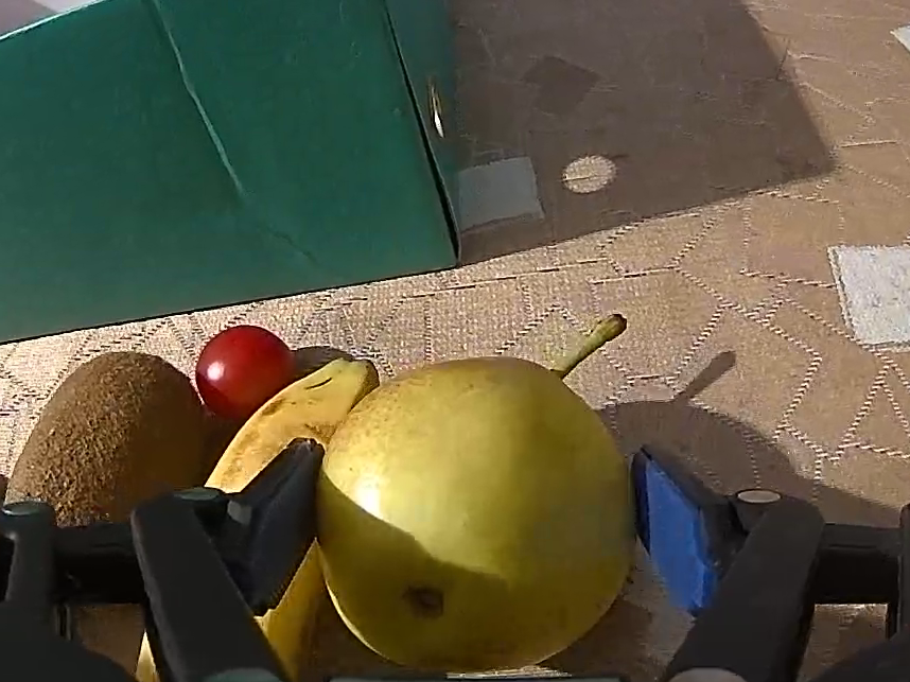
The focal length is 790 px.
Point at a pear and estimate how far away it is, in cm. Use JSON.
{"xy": [476, 524], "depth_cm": 11.1}
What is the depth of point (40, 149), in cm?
19.3
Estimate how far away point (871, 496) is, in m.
0.168
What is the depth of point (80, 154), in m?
0.195
